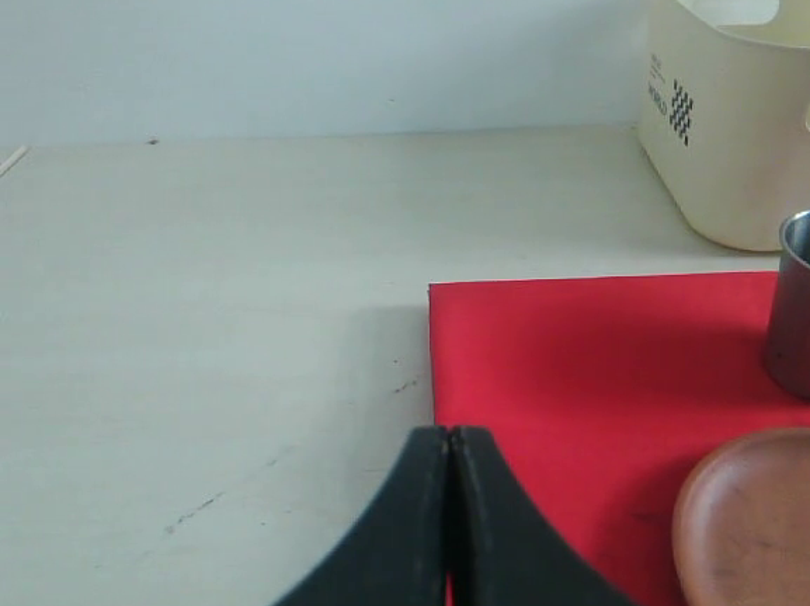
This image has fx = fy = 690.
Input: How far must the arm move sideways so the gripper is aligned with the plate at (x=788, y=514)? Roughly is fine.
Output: 14 cm to the right.
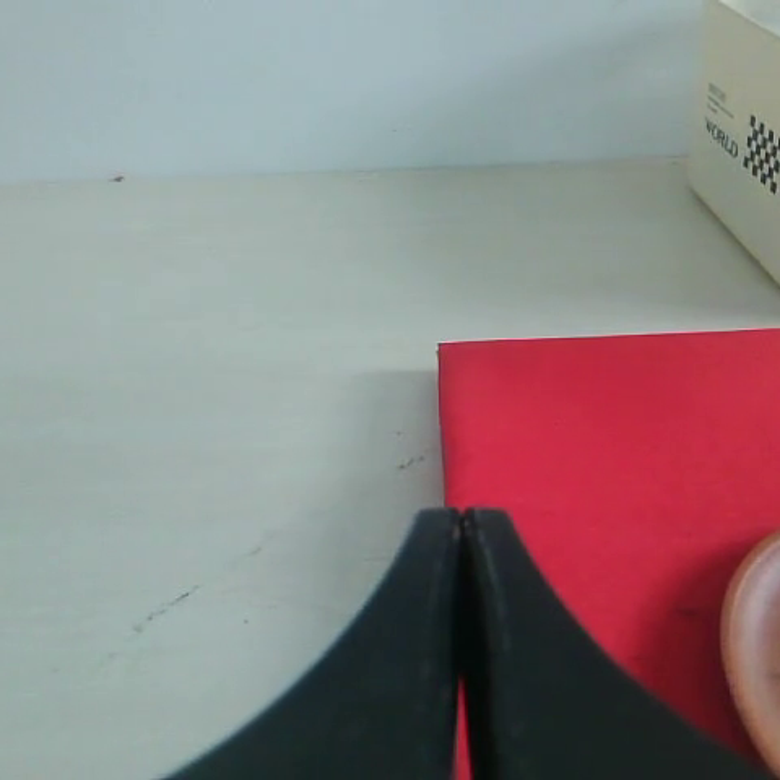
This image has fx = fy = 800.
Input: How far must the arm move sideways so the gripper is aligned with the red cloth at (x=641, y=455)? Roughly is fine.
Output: 8 cm to the right.
